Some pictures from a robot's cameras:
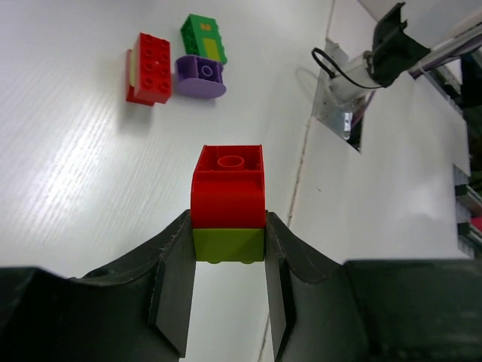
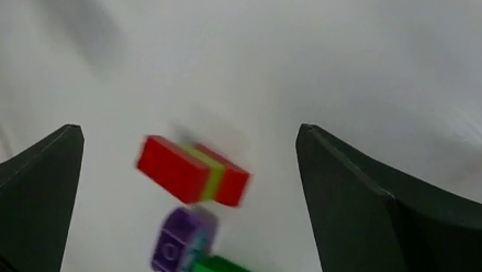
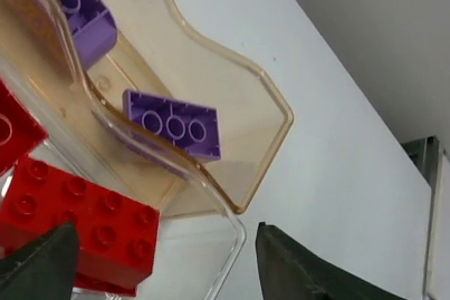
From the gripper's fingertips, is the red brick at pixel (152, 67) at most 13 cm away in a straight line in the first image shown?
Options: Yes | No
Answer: No
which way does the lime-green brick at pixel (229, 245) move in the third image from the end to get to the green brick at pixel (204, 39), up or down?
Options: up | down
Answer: up
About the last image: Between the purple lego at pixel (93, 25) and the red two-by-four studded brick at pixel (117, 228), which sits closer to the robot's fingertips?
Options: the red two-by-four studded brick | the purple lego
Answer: the red two-by-four studded brick
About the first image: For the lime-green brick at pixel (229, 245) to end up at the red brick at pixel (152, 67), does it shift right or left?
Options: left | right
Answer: left
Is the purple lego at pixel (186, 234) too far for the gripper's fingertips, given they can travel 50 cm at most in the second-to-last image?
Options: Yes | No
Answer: No
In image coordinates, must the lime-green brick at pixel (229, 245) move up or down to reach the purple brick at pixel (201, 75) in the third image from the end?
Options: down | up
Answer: up
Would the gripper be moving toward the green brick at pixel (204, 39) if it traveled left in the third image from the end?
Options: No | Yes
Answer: Yes
